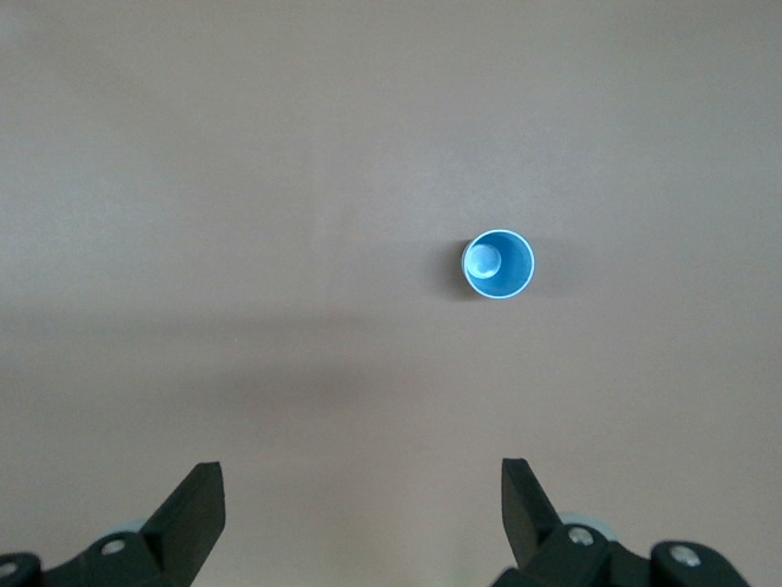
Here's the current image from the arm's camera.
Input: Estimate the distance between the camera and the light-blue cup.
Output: 0.624m
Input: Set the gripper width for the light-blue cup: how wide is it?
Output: 0.090m
